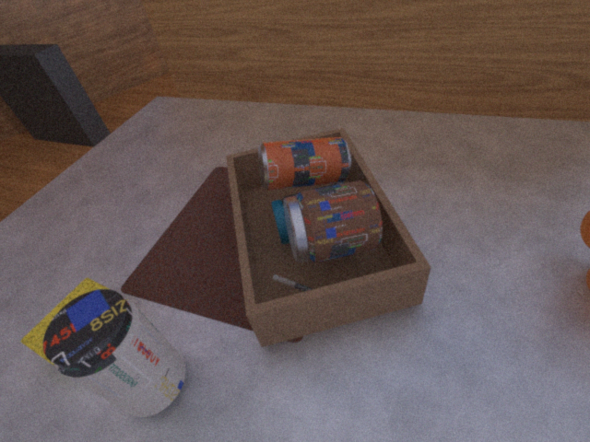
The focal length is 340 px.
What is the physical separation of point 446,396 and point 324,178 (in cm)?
29.3

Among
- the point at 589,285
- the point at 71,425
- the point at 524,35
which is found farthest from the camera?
the point at 524,35

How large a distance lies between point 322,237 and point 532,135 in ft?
1.60

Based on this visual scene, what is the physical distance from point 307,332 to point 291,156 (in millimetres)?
225

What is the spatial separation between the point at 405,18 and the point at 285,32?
0.873ft

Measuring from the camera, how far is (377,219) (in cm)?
38.0

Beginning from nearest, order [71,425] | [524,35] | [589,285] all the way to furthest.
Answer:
[71,425]
[589,285]
[524,35]

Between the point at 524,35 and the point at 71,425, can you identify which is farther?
the point at 524,35

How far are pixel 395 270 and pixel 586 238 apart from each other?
9.87 inches

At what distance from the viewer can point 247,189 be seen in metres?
0.61

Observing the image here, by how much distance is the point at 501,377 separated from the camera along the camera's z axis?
35.1 cm

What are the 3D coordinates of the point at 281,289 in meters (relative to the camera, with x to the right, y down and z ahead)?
(-0.018, 0.091, 0.456)

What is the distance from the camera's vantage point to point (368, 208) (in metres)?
0.38

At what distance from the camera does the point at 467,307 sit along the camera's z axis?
0.41 meters

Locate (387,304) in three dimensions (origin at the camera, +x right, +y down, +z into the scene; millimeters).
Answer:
(108, 97, 400)

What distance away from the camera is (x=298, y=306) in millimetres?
362

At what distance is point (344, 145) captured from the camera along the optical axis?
476 millimetres

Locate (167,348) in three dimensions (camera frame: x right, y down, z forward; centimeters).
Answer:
(-13.3, 13.3, 36.0)

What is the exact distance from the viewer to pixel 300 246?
1.242ft

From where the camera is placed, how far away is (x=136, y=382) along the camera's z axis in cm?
31.9

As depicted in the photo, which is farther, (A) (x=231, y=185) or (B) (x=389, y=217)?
(A) (x=231, y=185)

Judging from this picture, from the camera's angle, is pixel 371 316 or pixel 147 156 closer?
pixel 371 316

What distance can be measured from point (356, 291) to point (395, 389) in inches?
4.23
